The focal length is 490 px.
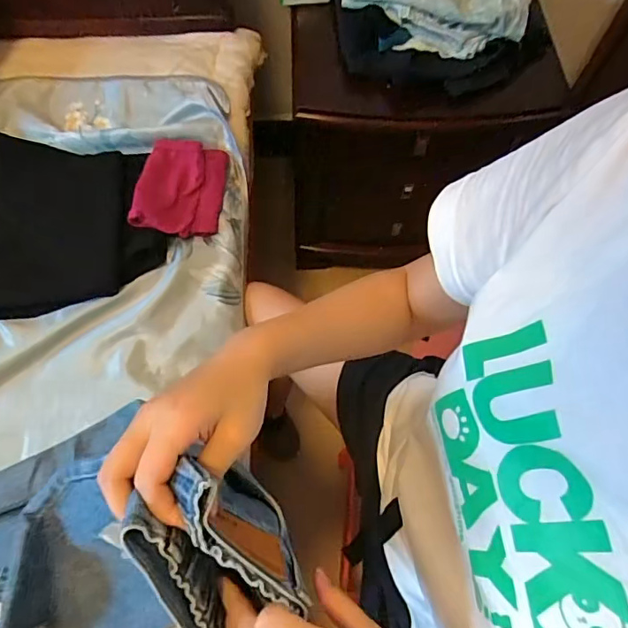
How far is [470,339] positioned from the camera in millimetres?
307

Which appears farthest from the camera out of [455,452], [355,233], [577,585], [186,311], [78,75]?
[355,233]

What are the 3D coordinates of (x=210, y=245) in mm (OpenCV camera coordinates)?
(-159, -103, 743)

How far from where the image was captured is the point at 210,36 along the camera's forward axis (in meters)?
0.93

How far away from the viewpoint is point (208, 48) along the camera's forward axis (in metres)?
0.92

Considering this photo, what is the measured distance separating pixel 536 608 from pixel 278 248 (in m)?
1.23

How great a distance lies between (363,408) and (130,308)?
0.36m

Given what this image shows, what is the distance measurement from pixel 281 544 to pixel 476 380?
0.532 feet

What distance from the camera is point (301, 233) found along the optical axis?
1.21m

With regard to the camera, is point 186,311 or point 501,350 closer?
point 501,350

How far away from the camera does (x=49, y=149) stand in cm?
78.3

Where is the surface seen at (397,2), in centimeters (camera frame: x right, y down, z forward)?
(13.4, -50.7, 83.1)

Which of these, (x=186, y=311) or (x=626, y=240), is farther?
(x=186, y=311)

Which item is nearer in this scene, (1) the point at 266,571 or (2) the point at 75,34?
(1) the point at 266,571

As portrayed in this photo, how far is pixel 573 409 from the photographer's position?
0.24m

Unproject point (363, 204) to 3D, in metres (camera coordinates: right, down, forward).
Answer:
(0.110, -0.250, 1.155)

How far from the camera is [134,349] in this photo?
26.38 inches

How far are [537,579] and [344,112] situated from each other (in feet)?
2.55

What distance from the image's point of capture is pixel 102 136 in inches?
30.66

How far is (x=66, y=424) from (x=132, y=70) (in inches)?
25.33

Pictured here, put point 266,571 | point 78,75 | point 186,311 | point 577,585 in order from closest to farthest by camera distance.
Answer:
1. point 577,585
2. point 266,571
3. point 186,311
4. point 78,75

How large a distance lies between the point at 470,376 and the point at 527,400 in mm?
40

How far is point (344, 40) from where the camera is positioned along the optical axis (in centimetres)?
85.6
